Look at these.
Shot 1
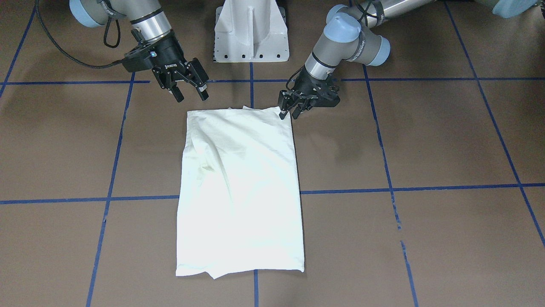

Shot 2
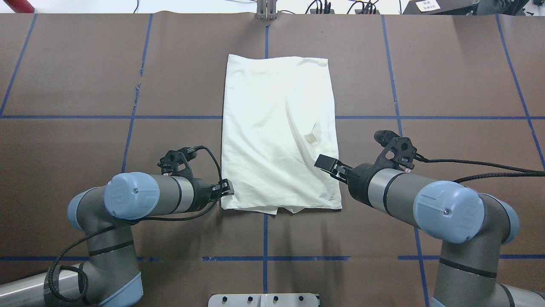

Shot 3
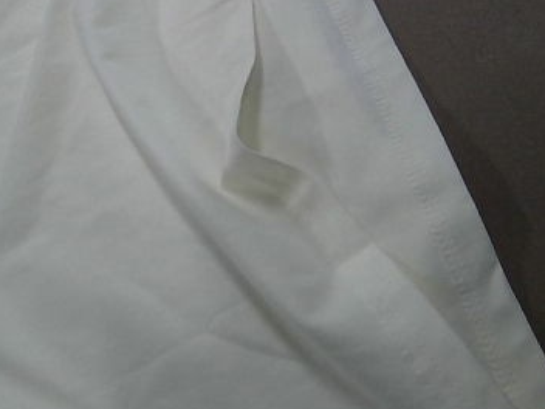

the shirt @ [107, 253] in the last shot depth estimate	36.1 centimetres
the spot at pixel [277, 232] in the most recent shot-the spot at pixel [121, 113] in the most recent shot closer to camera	the spot at pixel [277, 232] in the most recent shot
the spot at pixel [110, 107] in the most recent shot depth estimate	38.3 centimetres
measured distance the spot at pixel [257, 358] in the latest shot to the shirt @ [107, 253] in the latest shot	9.8 centimetres
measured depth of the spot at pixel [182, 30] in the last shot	37.5 centimetres
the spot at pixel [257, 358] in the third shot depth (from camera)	31.7 centimetres
